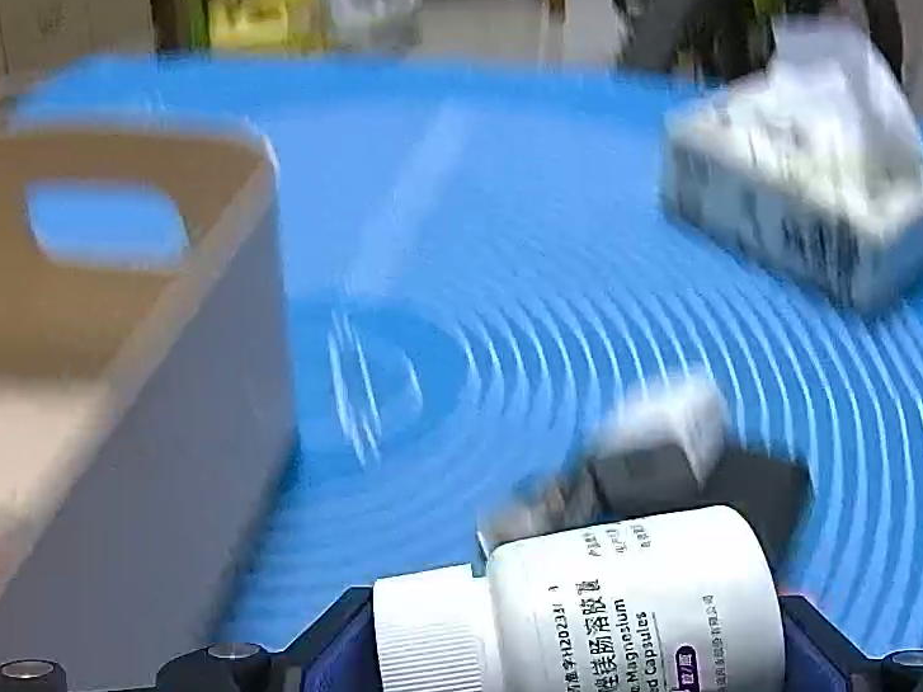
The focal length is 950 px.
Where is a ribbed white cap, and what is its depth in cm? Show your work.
Location: (438, 672)
Edges: (382, 676), (498, 661)
Apparent span = √((498 − 382)² + (676 − 661)²) = 117 px
Physical span ≈ 1.6 cm
Distance from the camera = focal length × physical span / apparent span = 950 × 1.6 / 117 = 13.0 cm
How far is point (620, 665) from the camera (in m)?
0.12
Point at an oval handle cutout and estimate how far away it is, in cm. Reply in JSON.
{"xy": [108, 225], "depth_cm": 47.7}
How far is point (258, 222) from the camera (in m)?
0.27
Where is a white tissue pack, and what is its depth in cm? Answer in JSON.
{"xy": [808, 172], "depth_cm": 43.2}
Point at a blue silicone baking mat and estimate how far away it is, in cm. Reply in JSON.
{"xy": [711, 319], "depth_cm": 43.0}
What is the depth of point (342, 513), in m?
0.33
